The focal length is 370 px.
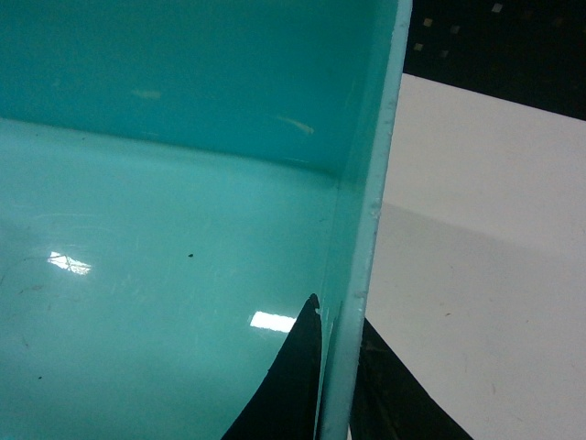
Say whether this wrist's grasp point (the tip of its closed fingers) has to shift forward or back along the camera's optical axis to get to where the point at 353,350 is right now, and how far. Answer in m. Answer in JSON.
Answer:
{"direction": "back", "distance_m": 0.031}

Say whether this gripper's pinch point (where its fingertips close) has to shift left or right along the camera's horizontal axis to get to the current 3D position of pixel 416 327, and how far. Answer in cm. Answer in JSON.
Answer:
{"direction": "right", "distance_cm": 4.8}

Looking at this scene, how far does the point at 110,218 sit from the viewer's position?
0.183m

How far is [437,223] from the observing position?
0.674 feet

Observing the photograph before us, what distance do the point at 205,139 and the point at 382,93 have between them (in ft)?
0.443

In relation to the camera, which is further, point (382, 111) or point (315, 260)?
point (315, 260)

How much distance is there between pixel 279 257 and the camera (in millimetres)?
175

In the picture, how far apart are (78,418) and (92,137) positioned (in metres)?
0.140

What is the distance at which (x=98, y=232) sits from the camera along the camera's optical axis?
181 millimetres

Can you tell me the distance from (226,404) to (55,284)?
3.89 inches

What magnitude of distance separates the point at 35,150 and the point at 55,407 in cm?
13.1

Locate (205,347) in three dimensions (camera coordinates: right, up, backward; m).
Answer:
(-0.042, -0.053, -0.162)

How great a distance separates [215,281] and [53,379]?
8.0cm

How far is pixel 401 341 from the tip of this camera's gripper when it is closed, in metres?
0.089

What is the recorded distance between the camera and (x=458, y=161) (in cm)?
22.6

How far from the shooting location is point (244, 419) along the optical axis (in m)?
0.063

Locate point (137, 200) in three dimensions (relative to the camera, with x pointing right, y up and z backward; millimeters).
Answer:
(-82, 14, -186)

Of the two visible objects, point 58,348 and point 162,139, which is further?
point 162,139

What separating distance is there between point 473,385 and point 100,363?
170 millimetres

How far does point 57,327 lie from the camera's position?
16.6cm

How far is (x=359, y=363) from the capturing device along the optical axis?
0.257 ft

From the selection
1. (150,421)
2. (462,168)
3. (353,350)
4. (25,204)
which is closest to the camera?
(353,350)

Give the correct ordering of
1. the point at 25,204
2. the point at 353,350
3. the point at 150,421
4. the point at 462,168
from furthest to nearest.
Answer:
1. the point at 462,168
2. the point at 25,204
3. the point at 150,421
4. the point at 353,350

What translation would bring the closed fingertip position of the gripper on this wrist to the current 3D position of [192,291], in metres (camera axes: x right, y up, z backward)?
(-0.059, -0.006, -0.069)

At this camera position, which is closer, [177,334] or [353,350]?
[353,350]

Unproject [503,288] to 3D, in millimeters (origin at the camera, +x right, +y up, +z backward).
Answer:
(107, -32, -194)

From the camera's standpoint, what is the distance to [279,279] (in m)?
0.172
